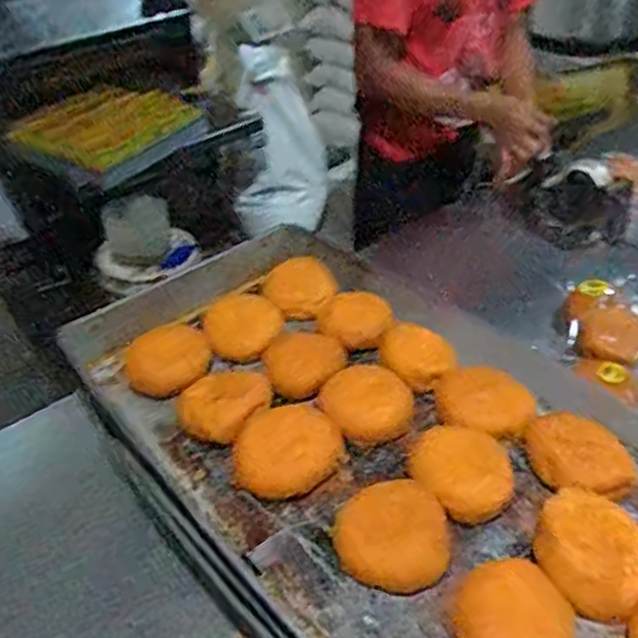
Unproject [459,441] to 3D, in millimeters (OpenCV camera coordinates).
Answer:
(141, 123, 669)

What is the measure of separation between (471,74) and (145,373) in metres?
1.062

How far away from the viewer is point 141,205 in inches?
99.34

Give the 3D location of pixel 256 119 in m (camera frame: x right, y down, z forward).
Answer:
(-0.243, -0.781, 2.618)

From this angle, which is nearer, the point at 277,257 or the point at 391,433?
the point at 391,433

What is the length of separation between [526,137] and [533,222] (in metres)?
0.184

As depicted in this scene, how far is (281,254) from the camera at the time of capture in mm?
965

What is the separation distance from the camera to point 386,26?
1.335 metres

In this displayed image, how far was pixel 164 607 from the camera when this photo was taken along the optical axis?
2.384ft

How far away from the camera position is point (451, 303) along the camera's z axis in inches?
56.76

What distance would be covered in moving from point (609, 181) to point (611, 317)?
349mm

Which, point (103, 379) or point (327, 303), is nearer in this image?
point (103, 379)

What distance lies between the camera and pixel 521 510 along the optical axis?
2.187 feet

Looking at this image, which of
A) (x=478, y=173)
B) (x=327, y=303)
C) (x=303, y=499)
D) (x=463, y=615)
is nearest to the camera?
(x=463, y=615)

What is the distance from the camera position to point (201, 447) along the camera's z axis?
2.375 feet

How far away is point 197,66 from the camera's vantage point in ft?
8.905

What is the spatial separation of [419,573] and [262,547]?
0.149 m

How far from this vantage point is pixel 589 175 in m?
1.284

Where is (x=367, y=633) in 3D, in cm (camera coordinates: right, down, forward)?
(4.1, 26.8, 56.9)

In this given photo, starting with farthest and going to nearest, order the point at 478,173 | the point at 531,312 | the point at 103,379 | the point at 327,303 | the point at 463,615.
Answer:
the point at 478,173 > the point at 531,312 > the point at 327,303 > the point at 103,379 > the point at 463,615

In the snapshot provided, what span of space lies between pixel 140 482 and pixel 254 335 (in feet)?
0.737

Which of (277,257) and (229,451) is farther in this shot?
(277,257)

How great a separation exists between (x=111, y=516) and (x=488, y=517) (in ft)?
1.341
